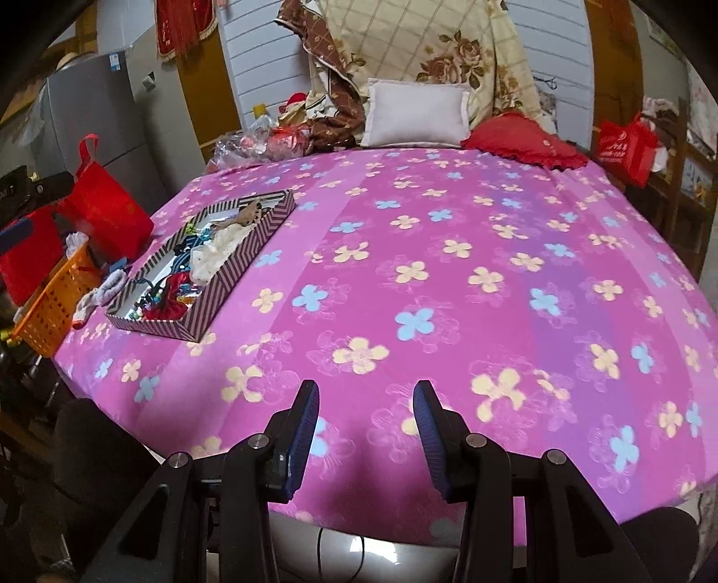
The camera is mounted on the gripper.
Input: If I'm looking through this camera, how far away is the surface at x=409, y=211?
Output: 40.9 cm from the camera.
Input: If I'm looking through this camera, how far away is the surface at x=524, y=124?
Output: Close to 62.7 cm.
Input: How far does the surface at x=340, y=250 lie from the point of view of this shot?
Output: I'd estimate 35.2 cm.
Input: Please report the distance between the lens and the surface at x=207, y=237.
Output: The camera is 45.1 cm from the surface at x=207, y=237.
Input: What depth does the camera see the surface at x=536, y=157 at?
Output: About 55.9 cm.
